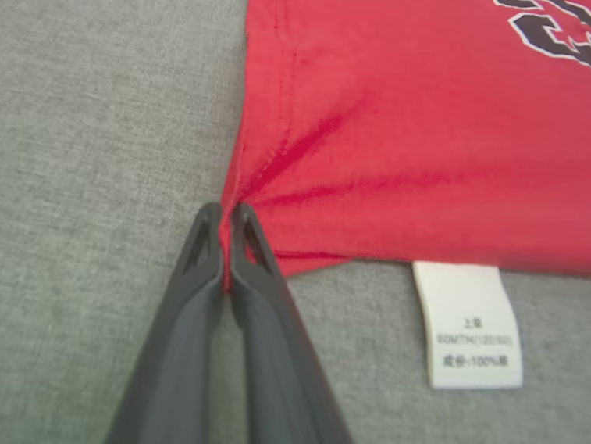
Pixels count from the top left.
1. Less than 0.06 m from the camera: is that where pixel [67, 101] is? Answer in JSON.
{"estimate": false}
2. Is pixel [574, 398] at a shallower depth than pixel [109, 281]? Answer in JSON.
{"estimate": false}
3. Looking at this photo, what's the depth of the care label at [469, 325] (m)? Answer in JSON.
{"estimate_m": 0.107}
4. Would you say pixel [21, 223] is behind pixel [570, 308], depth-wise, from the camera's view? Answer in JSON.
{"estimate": false}
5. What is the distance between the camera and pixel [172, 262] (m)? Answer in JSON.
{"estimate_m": 0.096}
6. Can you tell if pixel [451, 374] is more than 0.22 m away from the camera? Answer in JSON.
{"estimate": false}
